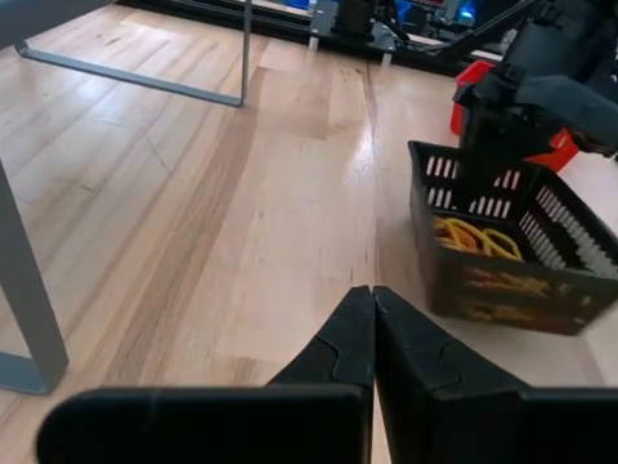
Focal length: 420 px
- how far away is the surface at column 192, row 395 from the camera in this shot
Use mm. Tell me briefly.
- Its depth is about 38 mm.
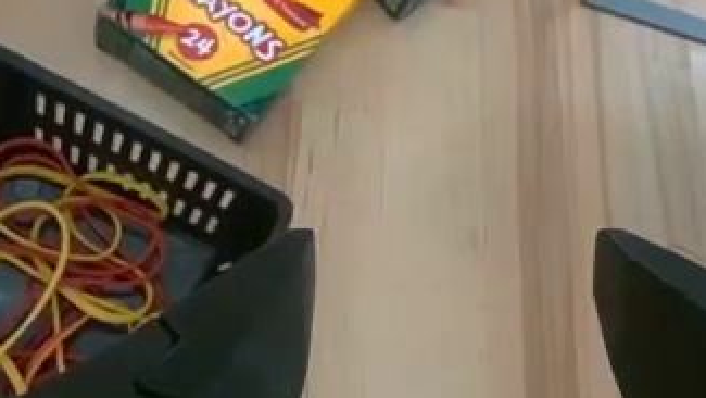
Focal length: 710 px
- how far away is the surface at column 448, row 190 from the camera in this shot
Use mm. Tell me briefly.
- Its depth is about 328 mm.
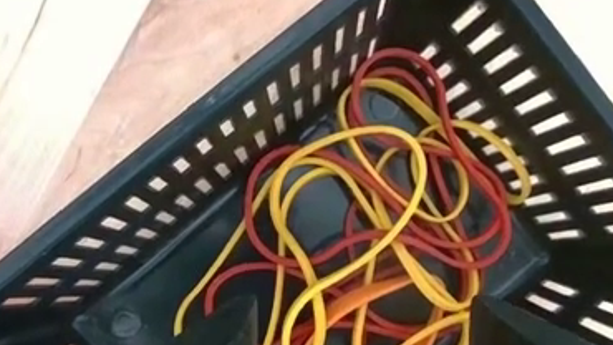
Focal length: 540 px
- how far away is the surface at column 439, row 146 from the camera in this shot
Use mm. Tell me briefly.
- Its depth is about 172 mm.
